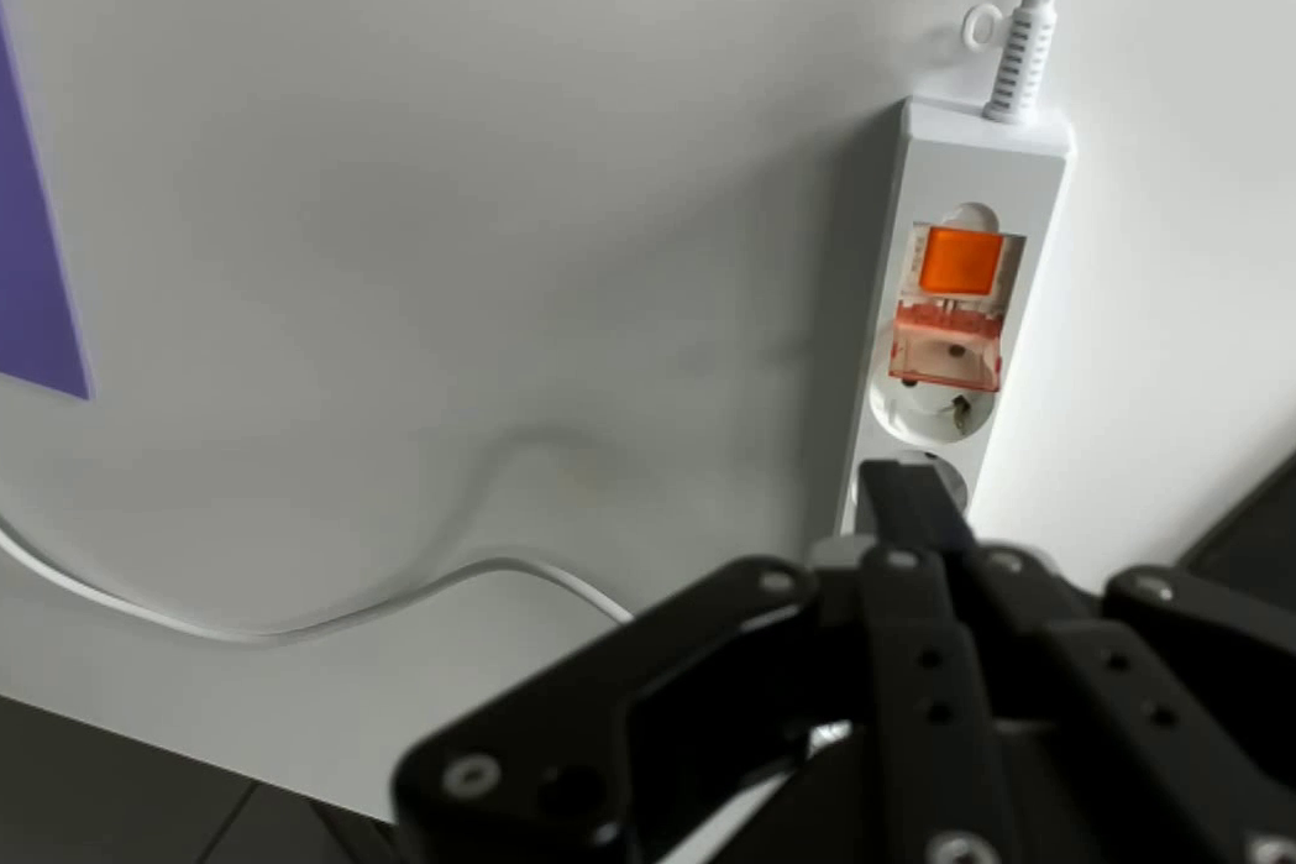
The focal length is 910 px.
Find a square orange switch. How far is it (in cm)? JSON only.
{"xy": [963, 250], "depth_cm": 27.5}
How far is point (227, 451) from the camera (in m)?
0.434
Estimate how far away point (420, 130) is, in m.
0.323
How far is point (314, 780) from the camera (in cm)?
59.3
